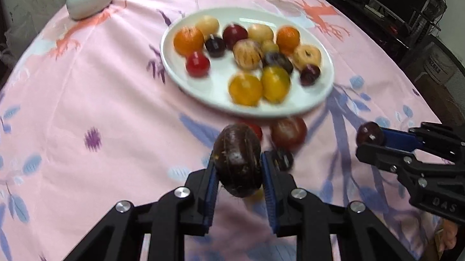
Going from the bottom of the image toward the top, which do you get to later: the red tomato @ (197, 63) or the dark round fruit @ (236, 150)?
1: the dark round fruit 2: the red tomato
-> 2: the red tomato
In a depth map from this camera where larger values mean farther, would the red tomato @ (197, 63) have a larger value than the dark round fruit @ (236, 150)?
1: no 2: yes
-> 2: yes
